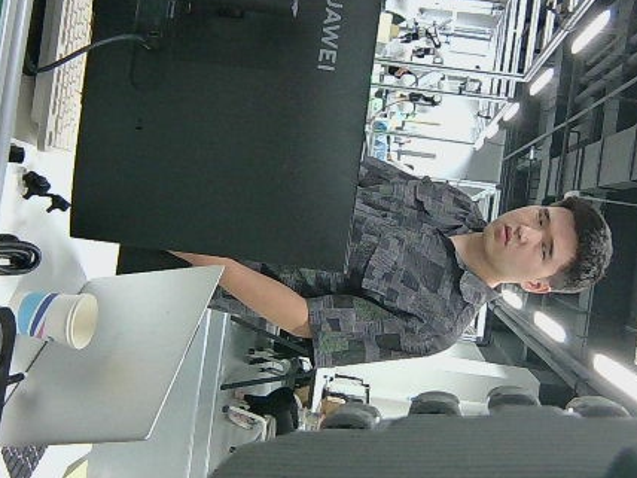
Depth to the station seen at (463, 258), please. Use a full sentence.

From the lens, the station seen at (463, 258) is about 119.6 cm away.

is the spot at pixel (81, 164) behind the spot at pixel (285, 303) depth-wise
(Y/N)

N

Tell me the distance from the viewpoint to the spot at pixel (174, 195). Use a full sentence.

Seen from the camera, the spot at pixel (174, 195) lies at a depth of 80.9 cm.

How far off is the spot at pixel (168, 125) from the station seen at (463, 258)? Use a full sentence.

The straight-line distance between the station seen at (463, 258) and the spot at pixel (168, 125) is 60.3 cm.

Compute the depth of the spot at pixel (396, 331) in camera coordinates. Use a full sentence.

Relative to the camera, the spot at pixel (396, 331) sits at a depth of 115.3 cm.

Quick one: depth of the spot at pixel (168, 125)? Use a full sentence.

The image puts the spot at pixel (168, 125) at a depth of 79.9 cm.

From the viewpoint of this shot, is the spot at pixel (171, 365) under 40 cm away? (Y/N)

N

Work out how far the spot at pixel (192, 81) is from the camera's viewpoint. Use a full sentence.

The distance from the camera to the spot at pixel (192, 81) is 79.0 cm.

